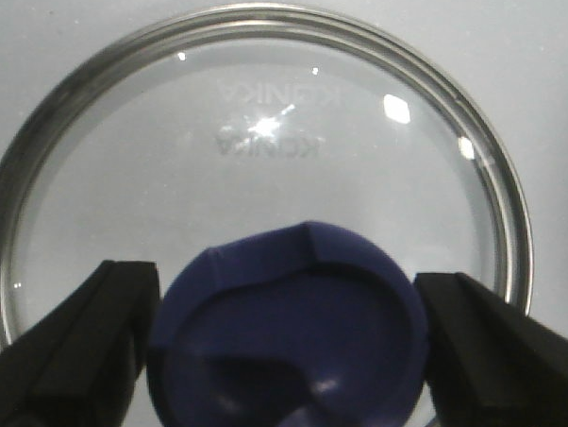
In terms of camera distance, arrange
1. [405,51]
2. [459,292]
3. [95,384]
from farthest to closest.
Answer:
[405,51] → [459,292] → [95,384]

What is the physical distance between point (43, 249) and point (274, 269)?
3.47 inches

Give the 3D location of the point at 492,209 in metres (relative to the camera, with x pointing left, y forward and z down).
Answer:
(-0.071, 0.160, -0.002)

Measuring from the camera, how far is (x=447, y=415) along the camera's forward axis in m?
0.088

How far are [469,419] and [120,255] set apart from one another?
0.114 meters

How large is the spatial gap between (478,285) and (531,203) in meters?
0.084

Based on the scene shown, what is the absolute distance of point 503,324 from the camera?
0.085m

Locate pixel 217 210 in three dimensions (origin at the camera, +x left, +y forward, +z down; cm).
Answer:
(2.2, 15.4, -0.1)

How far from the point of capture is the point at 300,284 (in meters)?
0.105

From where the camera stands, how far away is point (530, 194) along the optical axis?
165 millimetres

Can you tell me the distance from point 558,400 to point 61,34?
0.504 feet

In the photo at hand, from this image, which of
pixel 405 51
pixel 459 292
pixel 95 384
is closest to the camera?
pixel 95 384

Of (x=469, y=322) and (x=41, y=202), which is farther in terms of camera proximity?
(x=41, y=202)

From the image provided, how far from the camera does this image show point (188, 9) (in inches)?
5.62

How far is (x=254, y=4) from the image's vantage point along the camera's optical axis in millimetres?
145

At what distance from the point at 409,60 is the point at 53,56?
0.111 meters

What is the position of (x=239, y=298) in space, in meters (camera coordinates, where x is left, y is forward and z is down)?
(0.010, 0.104, 0.019)

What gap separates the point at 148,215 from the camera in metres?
0.152

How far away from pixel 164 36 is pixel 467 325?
11.7 cm

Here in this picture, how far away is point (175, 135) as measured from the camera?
0.149 metres

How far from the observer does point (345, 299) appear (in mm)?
106

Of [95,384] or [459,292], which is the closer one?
[95,384]
